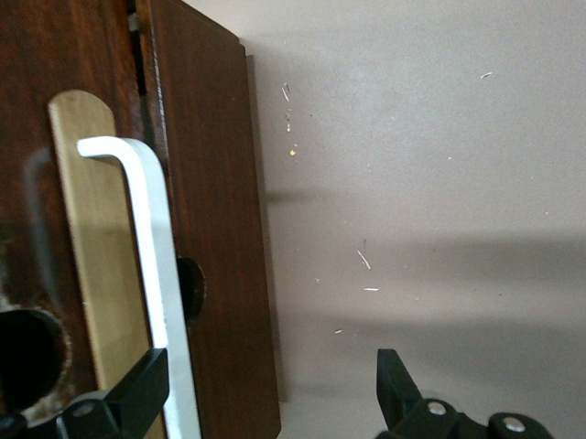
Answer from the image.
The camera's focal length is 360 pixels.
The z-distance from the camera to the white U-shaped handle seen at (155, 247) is 5.7 inches.
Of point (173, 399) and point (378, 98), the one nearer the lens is point (173, 399).
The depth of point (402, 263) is 10.3 inches.
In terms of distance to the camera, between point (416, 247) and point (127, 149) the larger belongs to point (416, 247).
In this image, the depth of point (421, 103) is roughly 9.4 inches.
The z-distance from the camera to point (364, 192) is 10.4 inches.
